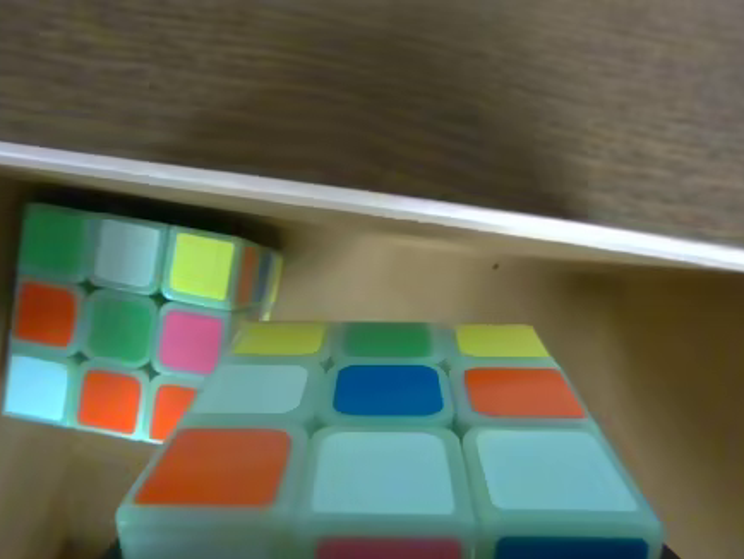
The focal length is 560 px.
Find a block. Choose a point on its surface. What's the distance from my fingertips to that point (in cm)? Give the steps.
Where the fingertips would meet: at (362, 510), depth ≈ 9.5 cm
Block: at (568, 547), depth ≈ 5.9 cm
Forward = object depth − fingertip depth = 5.9 − 9.5 = -3.6 cm
Right of the fingertips ≈ 2.2 cm
Down from the fingertips ≈ -0.9 cm
Straight-line distance = √(forward² + right² + down²) = √((-3.6)² + 2.2² + (-0.9)²) = 4.3 cm
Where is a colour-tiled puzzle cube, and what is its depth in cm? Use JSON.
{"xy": [450, 506], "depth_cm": 6.2}
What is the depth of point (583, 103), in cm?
19.4
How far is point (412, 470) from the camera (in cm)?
6.7
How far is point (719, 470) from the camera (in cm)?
11.7
